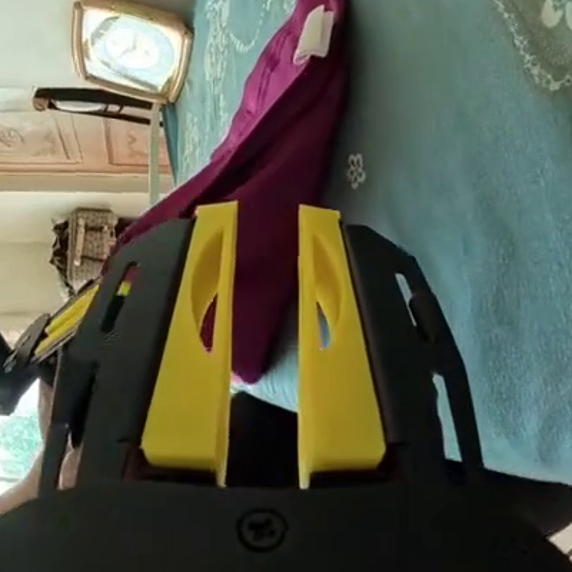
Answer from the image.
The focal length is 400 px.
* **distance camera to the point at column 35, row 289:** 302 centimetres.
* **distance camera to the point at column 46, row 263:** 307 centimetres.
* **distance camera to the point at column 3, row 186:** 209 centimetres.
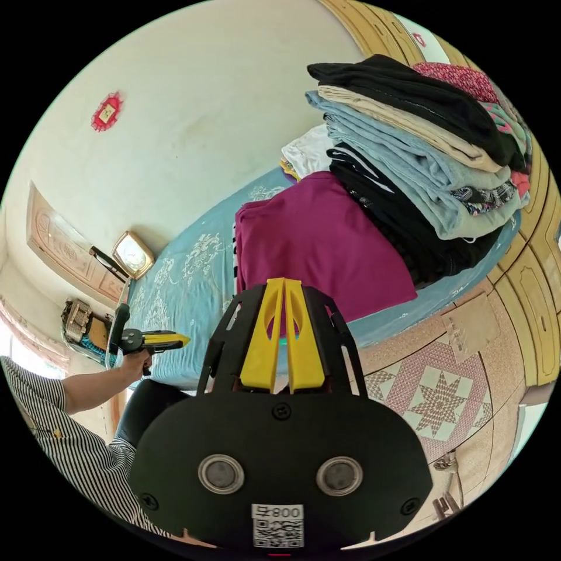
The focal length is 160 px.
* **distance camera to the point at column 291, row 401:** 5 centimetres.
